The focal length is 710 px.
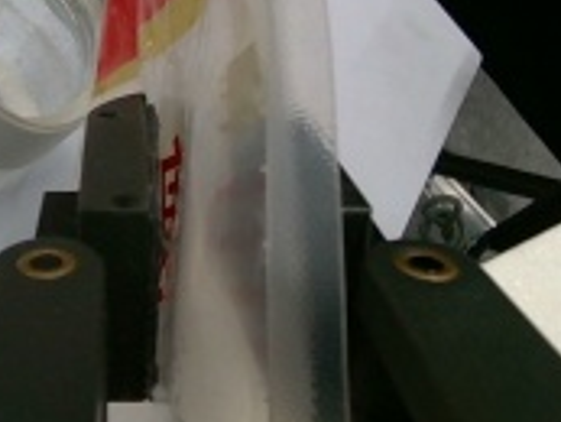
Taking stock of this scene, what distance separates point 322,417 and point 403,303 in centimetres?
1.4

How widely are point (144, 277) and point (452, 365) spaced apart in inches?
1.49

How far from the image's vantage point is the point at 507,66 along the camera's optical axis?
136.4 cm

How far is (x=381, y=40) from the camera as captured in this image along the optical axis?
472mm

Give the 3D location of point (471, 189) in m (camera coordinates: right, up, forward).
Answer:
(0.379, 0.048, 1.569)

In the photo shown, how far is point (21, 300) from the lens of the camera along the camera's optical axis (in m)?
0.068

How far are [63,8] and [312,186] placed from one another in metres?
0.189

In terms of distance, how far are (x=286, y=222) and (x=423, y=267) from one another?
1.7 centimetres

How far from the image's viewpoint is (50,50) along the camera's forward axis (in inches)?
10.34

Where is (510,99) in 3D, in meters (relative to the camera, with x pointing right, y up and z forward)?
(0.419, 0.214, 1.430)

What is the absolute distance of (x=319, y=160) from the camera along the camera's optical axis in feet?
0.257

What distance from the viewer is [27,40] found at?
265mm

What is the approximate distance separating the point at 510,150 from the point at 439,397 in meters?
1.660

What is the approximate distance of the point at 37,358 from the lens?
0.061 meters

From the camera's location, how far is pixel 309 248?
78mm

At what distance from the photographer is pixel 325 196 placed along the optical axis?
7.9cm

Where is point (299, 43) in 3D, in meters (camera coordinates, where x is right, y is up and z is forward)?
(0.002, 0.018, 0.077)

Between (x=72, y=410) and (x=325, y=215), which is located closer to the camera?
(x=72, y=410)

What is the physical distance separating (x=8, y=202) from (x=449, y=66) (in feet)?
1.101

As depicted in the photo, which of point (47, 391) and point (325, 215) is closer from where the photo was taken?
point (47, 391)
